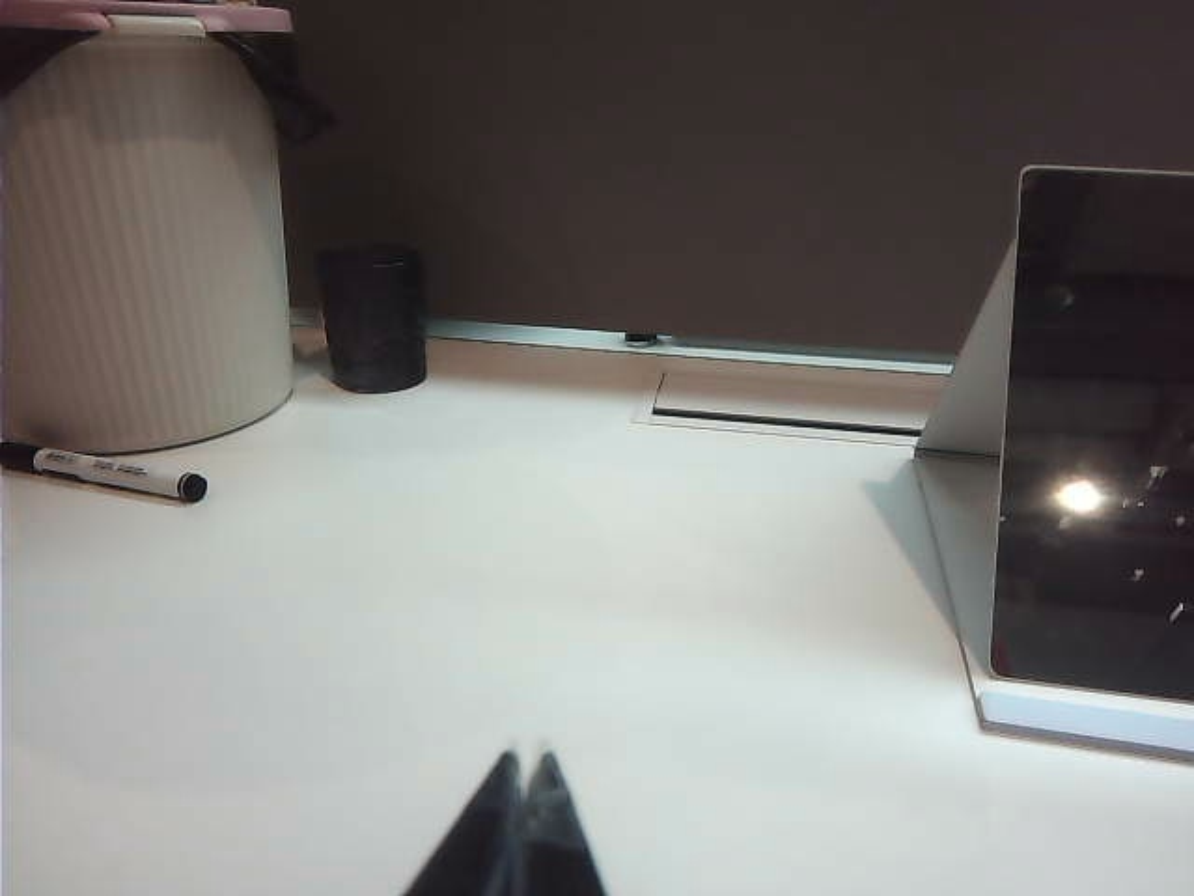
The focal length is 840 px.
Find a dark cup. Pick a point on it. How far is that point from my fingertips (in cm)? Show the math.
Where the fingertips would meet: at (530, 789), depth ≈ 9.5 cm
Dark cup: at (375, 312), depth ≈ 63.6 cm
Ahead = object depth − fingertip depth = 63.6 − 9.5 = 54.1 cm
Right of the fingertips ≈ -16.8 cm
Down from the fingertips ≈ -14.1 cm
Distance = √(ahead² + right² + down²) = √(54.1² + (-16.8)² + (-14.1)²) = 58.4 cm
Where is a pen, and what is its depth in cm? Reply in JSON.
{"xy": [109, 471], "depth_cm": 50.2}
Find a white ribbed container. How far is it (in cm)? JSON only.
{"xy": [146, 331], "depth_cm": 51.7}
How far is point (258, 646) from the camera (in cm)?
38.3
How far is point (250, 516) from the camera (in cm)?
48.7
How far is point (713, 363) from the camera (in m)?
0.736
